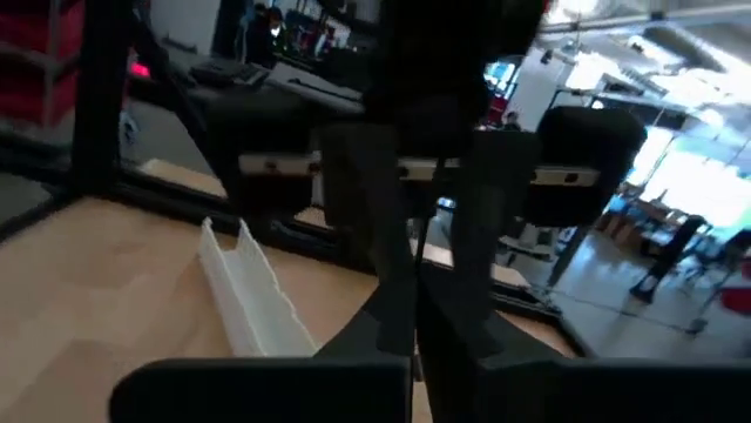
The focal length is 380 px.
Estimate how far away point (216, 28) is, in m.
3.760
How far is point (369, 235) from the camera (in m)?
0.157
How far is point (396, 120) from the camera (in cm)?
18.1
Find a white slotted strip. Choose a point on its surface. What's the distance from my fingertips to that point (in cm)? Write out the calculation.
Where the fingertips would meet: pixel (415, 277), depth ≈ 10.9 cm
White slotted strip: pixel (254, 293), depth ≈ 42.9 cm
Forward = object depth - fingertip depth = 42.9 - 10.9 = 32.0 cm
Right of the fingertips ≈ -15.2 cm
Down from the fingertips ≈ 7.2 cm
Straight-line distance = √(forward² + right² + down²) = √(32.0² + (-15.2)² + 7.2²) = 36.2 cm
